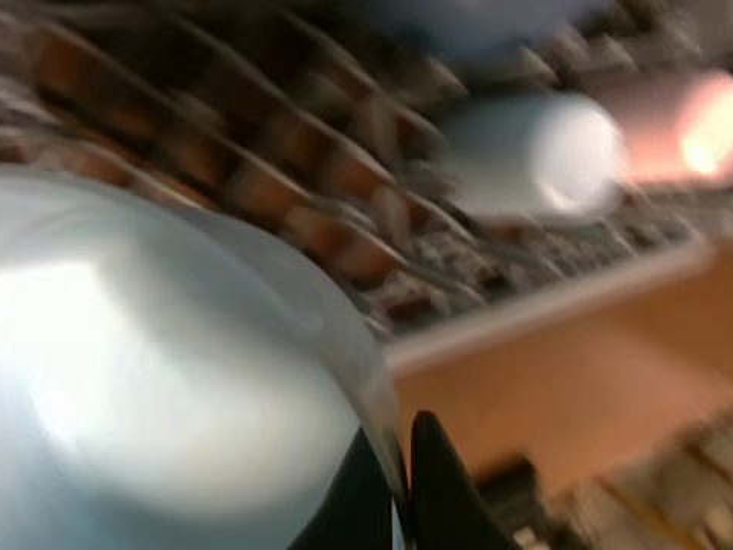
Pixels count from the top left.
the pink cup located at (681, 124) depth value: 0.26 meters
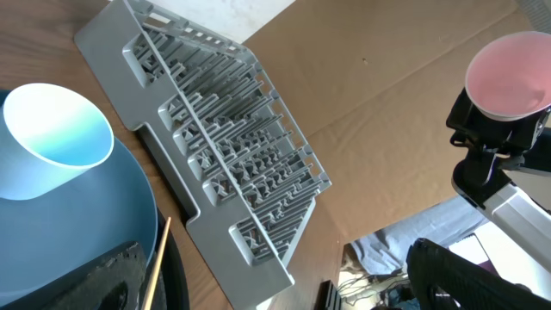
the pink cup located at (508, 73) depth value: 0.25 meters
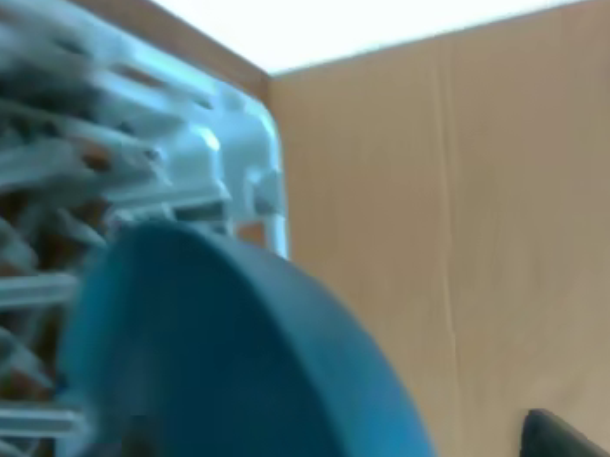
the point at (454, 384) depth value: 0.47 meters
